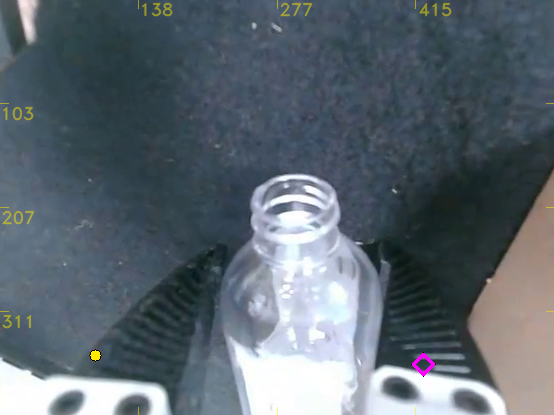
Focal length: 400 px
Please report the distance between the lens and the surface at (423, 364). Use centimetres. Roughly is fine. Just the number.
8

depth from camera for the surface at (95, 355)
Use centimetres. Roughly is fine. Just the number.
9

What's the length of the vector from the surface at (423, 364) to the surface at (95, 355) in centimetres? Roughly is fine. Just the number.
7

